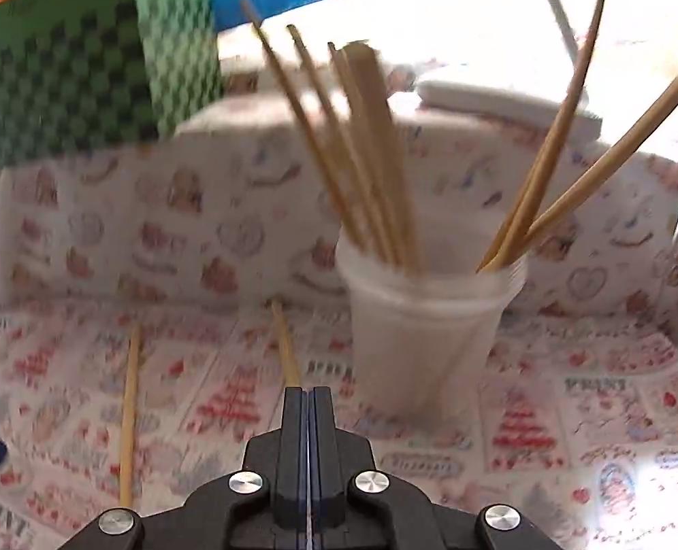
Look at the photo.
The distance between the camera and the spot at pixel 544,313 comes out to 12.0 in.
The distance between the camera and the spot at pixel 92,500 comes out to 6.8 in.
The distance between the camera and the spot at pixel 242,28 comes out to 12.5 in.
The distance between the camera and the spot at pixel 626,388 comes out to 9.3 in.
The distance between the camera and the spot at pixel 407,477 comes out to 7.8 in.
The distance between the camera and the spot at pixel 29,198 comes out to 11.1 in.
